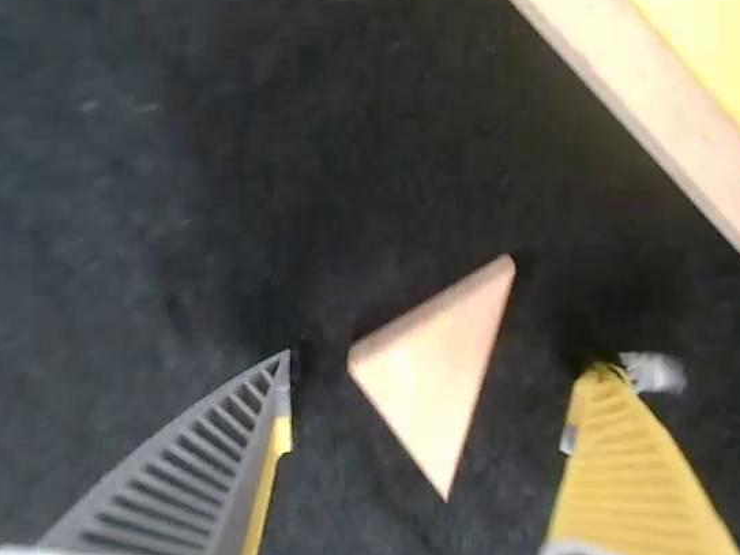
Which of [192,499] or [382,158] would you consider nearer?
[192,499]

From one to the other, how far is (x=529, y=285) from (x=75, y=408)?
93 millimetres

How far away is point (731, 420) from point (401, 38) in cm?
9.8

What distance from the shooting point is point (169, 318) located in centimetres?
11.6

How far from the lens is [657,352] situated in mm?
121

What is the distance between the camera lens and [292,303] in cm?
11.5

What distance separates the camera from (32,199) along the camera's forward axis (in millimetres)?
107

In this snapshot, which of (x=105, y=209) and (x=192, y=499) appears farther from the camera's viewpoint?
(x=105, y=209)

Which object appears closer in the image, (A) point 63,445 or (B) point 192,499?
(B) point 192,499

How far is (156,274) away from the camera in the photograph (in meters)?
0.112

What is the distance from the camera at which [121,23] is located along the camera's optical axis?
0.097m

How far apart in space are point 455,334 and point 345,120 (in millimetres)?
42

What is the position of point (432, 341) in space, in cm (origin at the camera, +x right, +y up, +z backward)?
(1.1, -1.1, -11.1)

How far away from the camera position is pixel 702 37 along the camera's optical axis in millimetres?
96

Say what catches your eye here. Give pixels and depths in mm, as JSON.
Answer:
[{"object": "tan triangle", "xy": [434, 368], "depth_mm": 113}]

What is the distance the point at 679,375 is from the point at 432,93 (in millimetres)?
72

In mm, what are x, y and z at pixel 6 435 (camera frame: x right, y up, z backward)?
(-76, -33, -125)

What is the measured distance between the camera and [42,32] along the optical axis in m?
0.097
